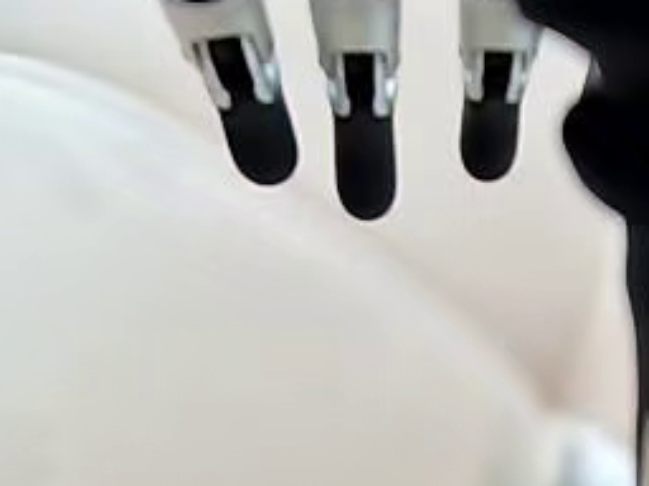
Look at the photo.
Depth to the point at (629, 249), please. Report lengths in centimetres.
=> ~6.7 centimetres
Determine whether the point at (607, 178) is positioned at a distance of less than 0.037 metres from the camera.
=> Nope
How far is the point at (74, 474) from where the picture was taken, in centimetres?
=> ~22.6 centimetres
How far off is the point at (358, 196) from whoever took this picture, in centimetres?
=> ~17.7 centimetres
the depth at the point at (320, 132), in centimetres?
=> ~30.9 centimetres
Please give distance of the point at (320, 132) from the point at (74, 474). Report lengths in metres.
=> ~0.153 metres
